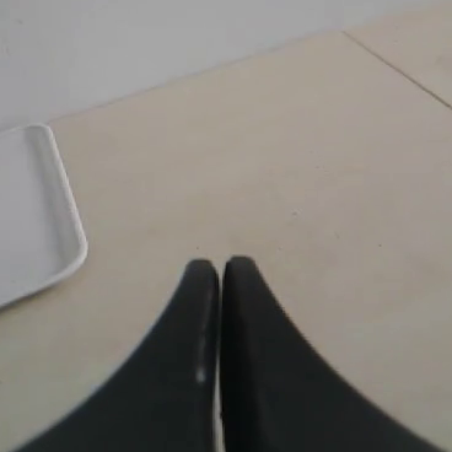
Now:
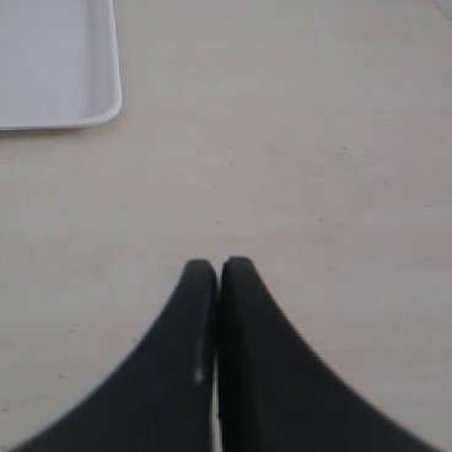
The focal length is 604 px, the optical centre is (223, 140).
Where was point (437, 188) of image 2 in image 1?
[385, 222]
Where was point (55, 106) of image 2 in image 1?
[30, 267]
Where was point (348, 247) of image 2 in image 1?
[321, 312]
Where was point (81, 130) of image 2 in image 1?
[59, 283]
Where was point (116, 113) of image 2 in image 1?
[84, 256]
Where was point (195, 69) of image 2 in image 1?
[145, 180]
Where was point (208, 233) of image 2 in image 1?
hidden
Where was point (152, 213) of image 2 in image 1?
hidden
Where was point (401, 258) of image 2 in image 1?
[369, 306]
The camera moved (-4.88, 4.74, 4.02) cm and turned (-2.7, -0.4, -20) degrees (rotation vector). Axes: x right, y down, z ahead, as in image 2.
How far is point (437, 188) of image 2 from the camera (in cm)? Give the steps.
In image 1: (385, 222)
Lens distortion: small
Without the rotation = (385, 222) rotated by (2.7, 0.4, 20) degrees = (356, 245)
Shift in x = 356 - 437 = -81 px
Pixels from centre = 356 - 223 = 133 px
Depth = (focal length * move right - pixels from centre * move ahead) / shift = (604 * (-4.88) - 133 * 4.02) / (-81) = (-2947.52 - 534.66) / (-81) = -3482.18 / (-81) = 43.0 cm
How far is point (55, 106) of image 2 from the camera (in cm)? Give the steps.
In image 1: (30, 267)
Lens distortion: small
Without the rotation = (30, 267) rotated by (2.7, 0.4, 20) degrees = (9, 166)
Shift in y = 166 - 106 = 60 px
Pixels from centre = 166 - 140 = 26 px
Depth = (focal length * move down - pixels from centre * move ahead) / shift = (604 * 4.74 - 26 * 4.02) / 60 = (2862.96 - 104.52) / 60 = 2758.44 / 60 = 46.0 cm
